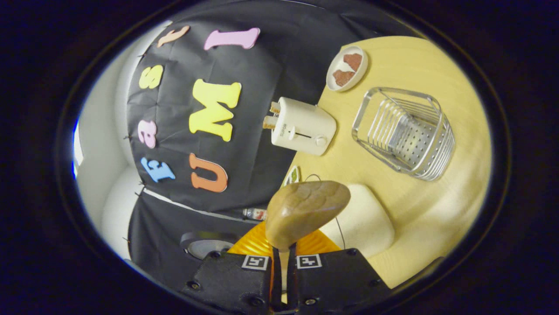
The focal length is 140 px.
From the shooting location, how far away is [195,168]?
2.701ft

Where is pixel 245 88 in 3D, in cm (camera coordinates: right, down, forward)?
(-17.3, -39.5, 57.5)

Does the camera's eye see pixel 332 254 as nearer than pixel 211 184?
Yes

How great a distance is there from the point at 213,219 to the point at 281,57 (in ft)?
4.542

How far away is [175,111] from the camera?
2.068 ft

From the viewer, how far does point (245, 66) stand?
0.504 meters

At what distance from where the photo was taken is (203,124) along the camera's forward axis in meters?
0.685

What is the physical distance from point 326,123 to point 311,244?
0.347 metres

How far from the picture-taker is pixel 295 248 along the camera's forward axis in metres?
0.080

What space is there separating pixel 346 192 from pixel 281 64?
67.1 cm

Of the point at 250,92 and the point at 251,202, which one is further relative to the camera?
the point at 251,202

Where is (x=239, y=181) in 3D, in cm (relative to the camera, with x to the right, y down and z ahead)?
(-26.5, 15.4, 86.4)

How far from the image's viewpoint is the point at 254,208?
676 millimetres

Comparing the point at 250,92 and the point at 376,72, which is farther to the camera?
the point at 250,92

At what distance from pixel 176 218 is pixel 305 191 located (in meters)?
1.493

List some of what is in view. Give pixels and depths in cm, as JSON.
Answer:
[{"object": "spoon", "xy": [305, 210], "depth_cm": 6.5}]

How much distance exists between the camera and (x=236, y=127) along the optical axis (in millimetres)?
701

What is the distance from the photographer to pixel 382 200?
195 mm
